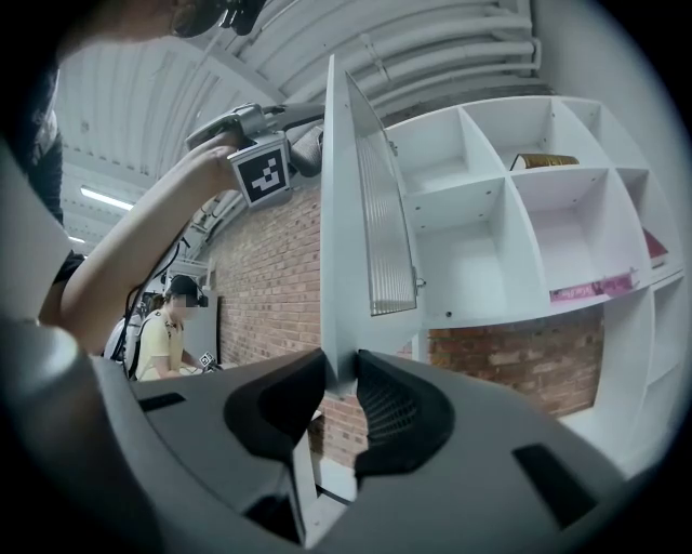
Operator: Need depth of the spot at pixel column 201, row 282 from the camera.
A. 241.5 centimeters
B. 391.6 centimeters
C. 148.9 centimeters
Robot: A.
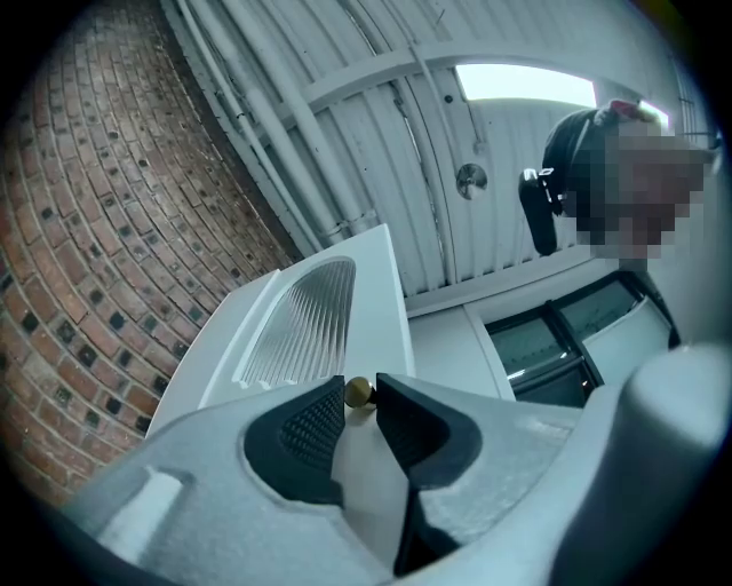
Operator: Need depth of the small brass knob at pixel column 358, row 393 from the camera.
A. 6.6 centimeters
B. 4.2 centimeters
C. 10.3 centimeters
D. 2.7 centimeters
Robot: C.
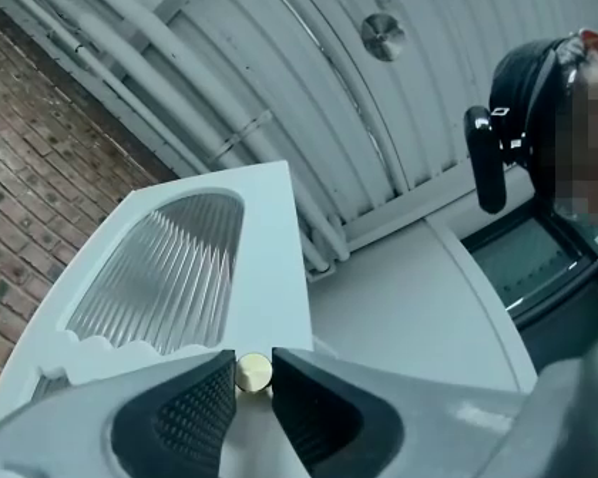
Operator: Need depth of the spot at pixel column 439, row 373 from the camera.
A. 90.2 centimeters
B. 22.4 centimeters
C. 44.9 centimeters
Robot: A.
